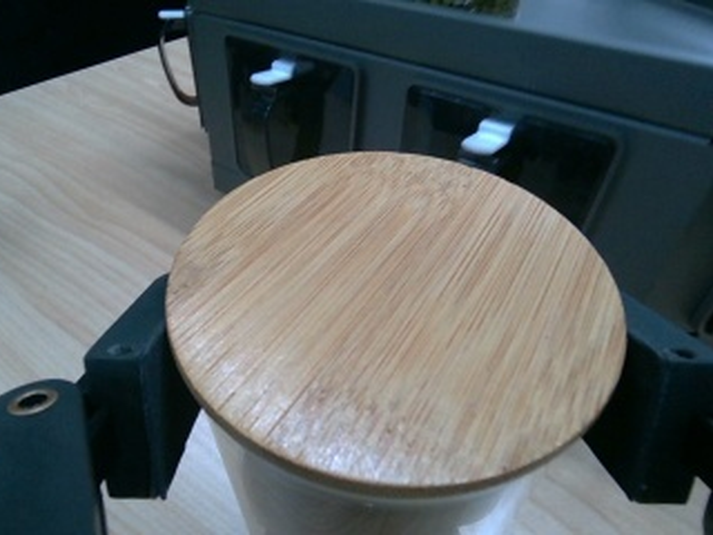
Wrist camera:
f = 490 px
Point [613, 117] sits 6.6 inches from the camera.
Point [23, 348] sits 9.5 inches from the camera.
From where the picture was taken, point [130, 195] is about 13.6 inches away.
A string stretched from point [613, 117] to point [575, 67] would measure 0.8 inches.
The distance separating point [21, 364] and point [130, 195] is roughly 5.9 inches.
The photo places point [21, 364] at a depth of 9.2 inches.
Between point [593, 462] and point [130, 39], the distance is 56.1 inches.
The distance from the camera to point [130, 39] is 49.0 inches.
